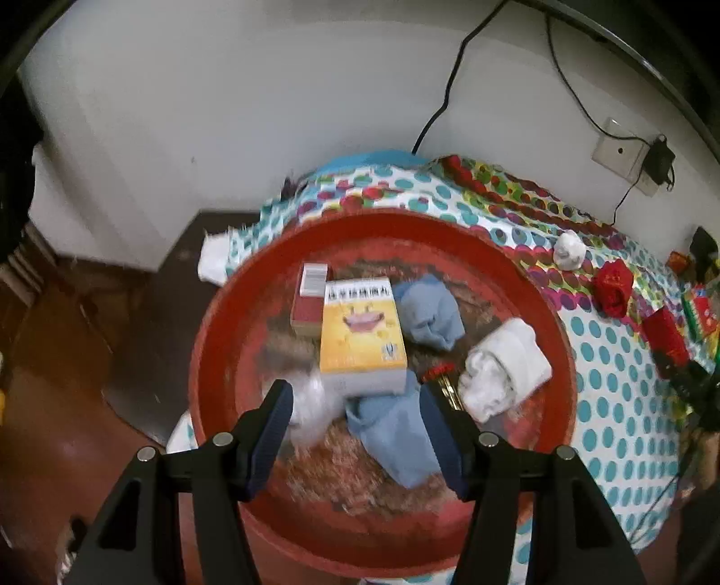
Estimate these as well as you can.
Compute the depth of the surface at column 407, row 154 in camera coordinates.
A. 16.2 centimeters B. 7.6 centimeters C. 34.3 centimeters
C
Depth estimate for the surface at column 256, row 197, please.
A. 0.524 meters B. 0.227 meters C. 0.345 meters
A
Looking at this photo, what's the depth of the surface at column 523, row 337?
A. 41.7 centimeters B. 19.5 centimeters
B
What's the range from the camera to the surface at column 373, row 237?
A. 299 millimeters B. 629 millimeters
A
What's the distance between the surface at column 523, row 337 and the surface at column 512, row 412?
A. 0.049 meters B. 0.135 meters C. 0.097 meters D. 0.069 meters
D
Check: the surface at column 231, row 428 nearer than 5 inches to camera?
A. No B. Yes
A
